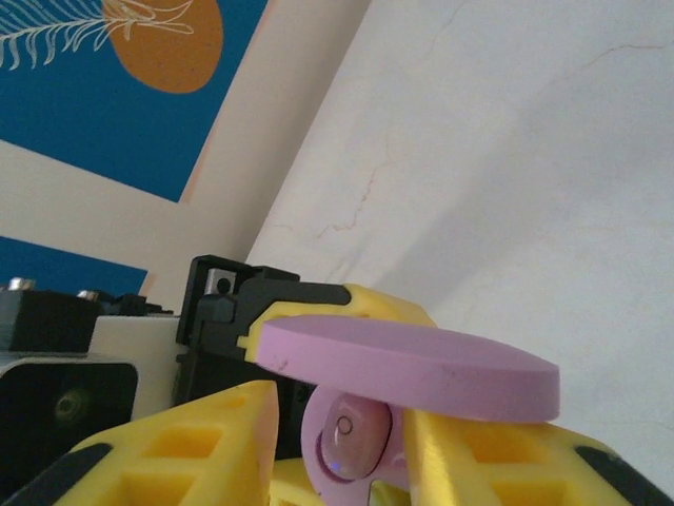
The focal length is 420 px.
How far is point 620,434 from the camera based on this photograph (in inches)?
11.42

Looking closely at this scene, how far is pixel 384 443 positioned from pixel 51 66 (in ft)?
2.039

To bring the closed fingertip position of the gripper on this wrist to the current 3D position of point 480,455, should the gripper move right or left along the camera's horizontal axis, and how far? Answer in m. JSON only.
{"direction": "right", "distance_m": 0.024}

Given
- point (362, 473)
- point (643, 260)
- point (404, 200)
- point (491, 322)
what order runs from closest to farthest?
1. point (362, 473)
2. point (643, 260)
3. point (491, 322)
4. point (404, 200)

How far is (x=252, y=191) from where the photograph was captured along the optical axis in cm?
73.0

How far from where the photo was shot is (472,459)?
0.061 metres

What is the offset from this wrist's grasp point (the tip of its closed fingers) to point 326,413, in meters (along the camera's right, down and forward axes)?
(-0.003, 0.007, 0.011)

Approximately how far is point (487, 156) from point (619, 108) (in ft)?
0.390

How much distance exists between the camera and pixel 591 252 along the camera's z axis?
0.335 m

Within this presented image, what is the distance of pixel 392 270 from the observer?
18.86 inches

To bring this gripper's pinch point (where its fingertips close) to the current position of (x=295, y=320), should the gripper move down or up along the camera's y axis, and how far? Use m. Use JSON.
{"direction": "up", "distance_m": 0.020}

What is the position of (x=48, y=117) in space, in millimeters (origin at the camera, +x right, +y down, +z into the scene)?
(-370, -175, 530)

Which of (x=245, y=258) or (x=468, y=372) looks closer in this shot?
(x=468, y=372)

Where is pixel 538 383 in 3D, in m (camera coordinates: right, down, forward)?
(0.032, 0.020, 0.064)

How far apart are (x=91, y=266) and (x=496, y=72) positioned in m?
0.618

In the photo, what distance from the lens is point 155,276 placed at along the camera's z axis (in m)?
0.692

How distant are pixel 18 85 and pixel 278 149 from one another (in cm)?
36.7

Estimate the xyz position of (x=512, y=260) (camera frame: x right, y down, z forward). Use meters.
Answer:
(0.164, 0.007, 0.380)

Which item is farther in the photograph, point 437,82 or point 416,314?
point 437,82

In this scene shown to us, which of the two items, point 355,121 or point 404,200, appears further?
point 355,121

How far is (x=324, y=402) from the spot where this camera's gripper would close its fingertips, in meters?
0.013

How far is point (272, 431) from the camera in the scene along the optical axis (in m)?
0.089

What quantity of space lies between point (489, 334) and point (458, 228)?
0.114 m

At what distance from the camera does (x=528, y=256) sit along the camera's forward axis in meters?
0.371

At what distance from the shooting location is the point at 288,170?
753 millimetres

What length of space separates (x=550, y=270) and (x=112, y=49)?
586 millimetres

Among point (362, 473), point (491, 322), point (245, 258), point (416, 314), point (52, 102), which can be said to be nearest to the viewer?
point (362, 473)
